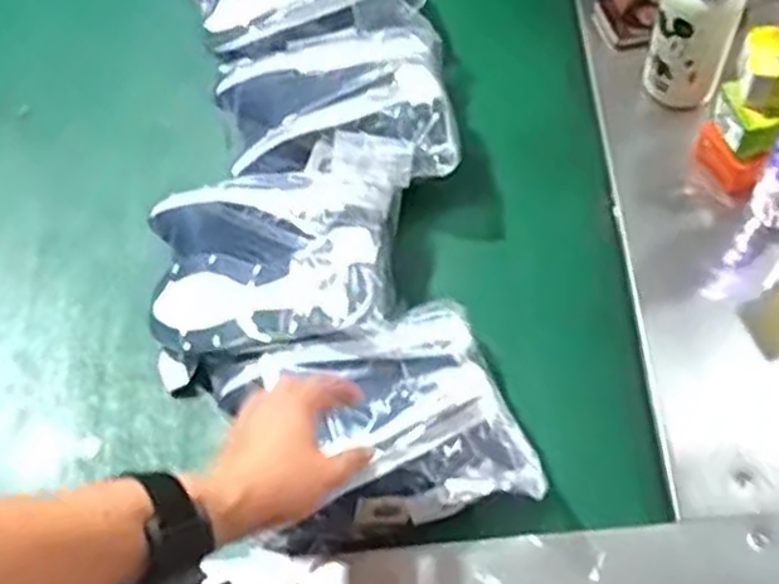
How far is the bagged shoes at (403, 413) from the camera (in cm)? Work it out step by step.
Edges: (256, 540), (539, 456)
True span ≈ 24.8 cm
Span in pixels = √((539 − 256)² + (540 − 456)²) = 295 px
Focal length ≈ 870 px
Distance = focal length × true span ÷ span in pixels = 870 × 24.8 ÷ 295 = 73.1 cm
